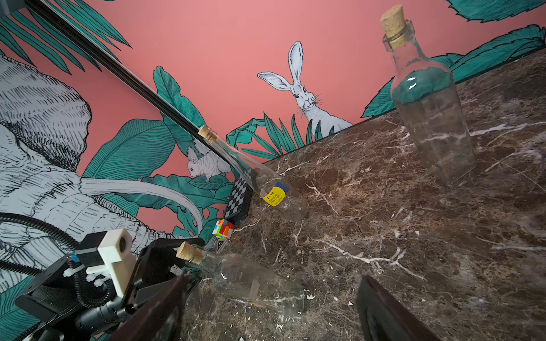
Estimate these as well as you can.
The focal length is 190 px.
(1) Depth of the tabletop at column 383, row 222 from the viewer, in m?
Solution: 0.373m from the camera.
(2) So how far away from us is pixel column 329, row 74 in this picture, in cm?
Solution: Its depth is about 53.7cm.
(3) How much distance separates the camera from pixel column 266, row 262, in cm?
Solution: Around 54.2cm.
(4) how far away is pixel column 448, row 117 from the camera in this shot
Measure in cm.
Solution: Depth: 25.6cm.
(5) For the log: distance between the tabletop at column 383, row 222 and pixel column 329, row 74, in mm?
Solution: I'd say 389mm.
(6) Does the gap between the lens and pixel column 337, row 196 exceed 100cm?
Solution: no
